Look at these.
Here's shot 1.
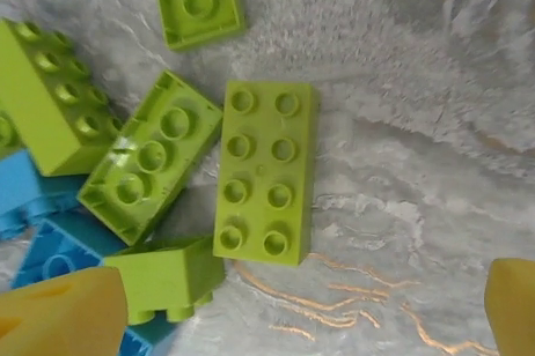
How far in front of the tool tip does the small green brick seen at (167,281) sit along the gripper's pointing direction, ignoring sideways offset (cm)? ~4.3 cm
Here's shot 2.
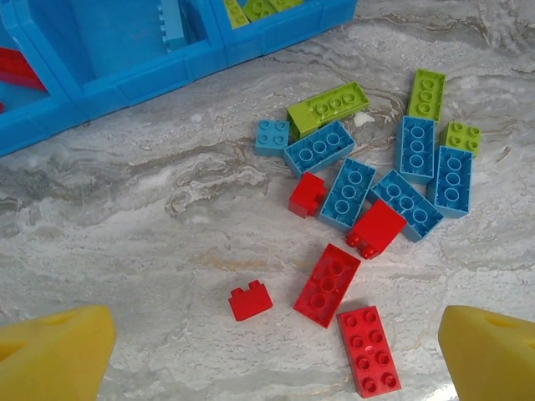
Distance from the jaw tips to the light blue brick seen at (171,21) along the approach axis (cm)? ~33.9 cm
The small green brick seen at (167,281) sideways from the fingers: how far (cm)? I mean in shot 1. 4.5 cm to the left
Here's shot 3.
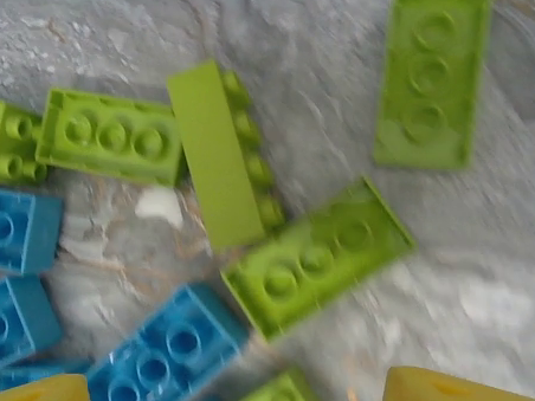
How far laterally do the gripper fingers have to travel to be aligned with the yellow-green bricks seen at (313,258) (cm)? 2.9 cm to the right
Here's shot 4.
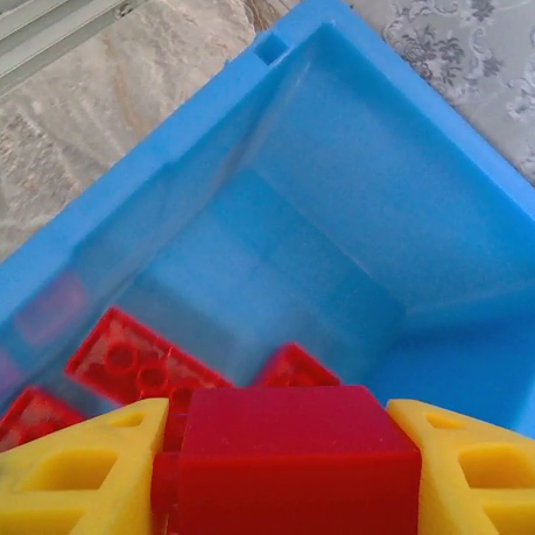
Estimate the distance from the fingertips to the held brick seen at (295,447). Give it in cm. ~2.6 cm
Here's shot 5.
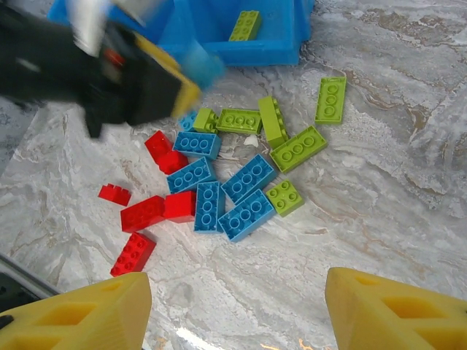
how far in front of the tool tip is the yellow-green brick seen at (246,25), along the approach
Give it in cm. ~42.6 cm
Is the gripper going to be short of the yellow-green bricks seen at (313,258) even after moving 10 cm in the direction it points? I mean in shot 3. no
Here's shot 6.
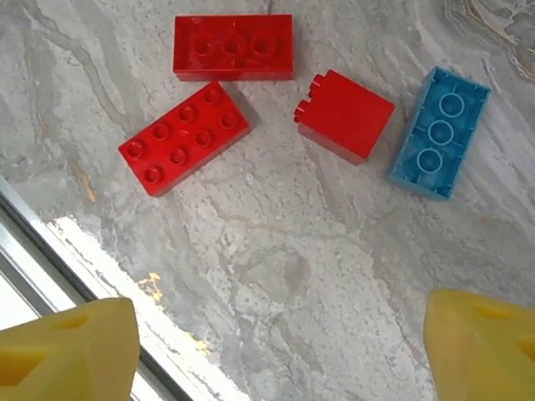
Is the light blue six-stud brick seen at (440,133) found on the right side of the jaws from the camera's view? yes
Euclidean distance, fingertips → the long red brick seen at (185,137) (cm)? ~16.7 cm
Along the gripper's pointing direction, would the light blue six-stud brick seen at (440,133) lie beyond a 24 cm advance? no
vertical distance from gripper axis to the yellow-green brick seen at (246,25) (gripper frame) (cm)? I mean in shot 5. 9.5 cm up
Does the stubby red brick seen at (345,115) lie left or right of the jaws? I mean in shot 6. right
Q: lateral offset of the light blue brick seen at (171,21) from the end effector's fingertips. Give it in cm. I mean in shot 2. 11.5 cm to the left
